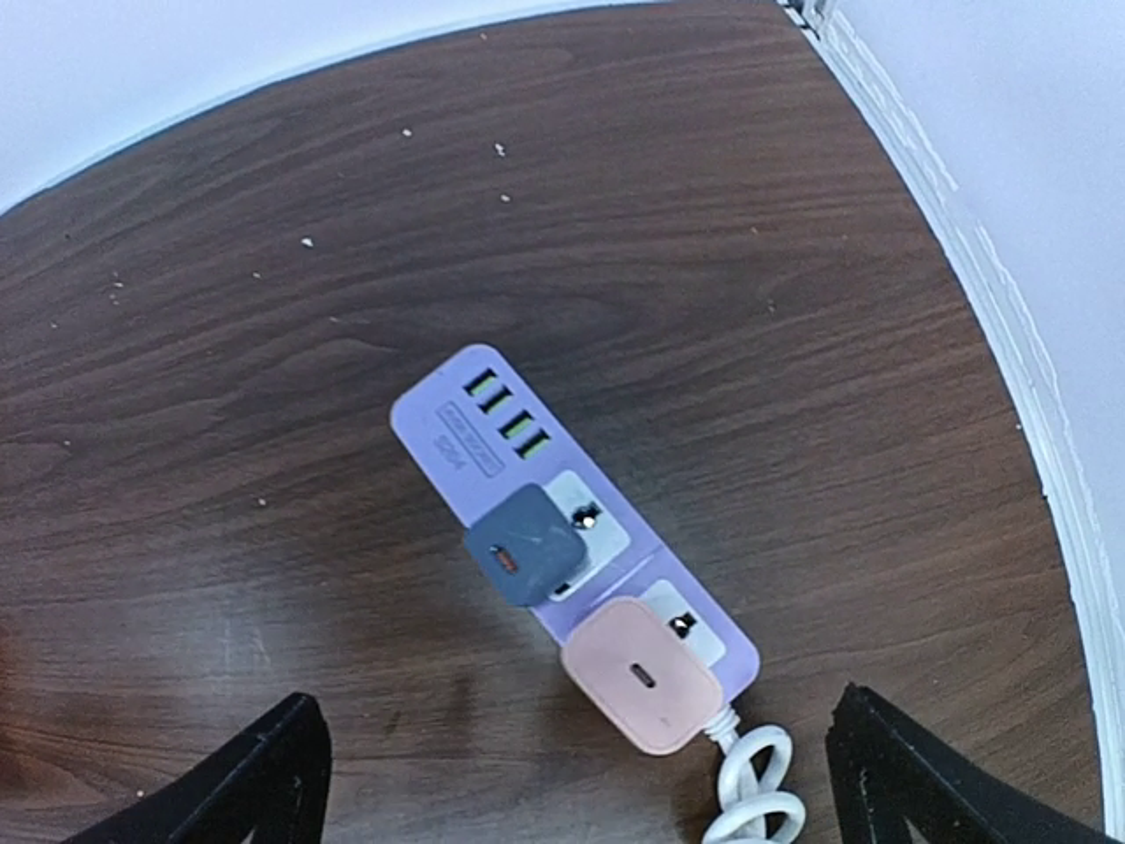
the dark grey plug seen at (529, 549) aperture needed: 2.8cm
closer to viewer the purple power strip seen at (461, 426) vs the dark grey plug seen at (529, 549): The dark grey plug
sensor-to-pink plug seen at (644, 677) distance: 14.4cm
